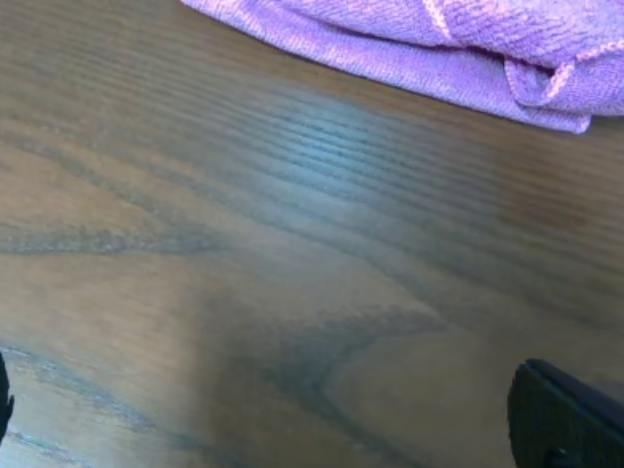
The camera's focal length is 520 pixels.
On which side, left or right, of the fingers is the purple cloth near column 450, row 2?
Right

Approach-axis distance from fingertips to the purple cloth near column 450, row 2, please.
136 millimetres

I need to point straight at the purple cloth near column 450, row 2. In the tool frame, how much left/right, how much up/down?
Right 72 millimetres; up 61 millimetres

